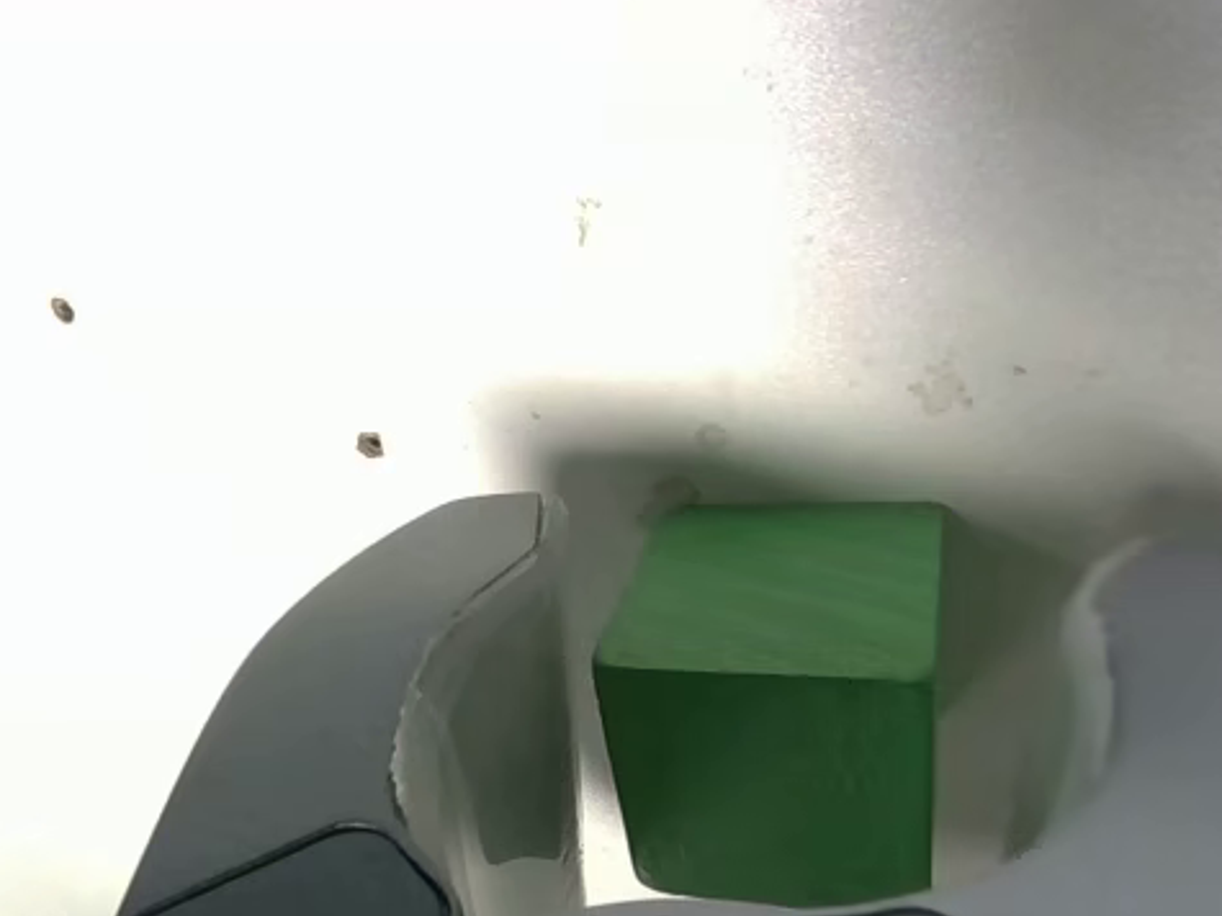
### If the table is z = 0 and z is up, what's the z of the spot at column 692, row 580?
0.021 m

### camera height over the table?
0.131 m

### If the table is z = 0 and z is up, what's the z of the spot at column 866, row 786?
0.041 m

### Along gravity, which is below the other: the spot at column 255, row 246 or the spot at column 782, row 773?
The spot at column 255, row 246

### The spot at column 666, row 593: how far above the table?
0.023 m

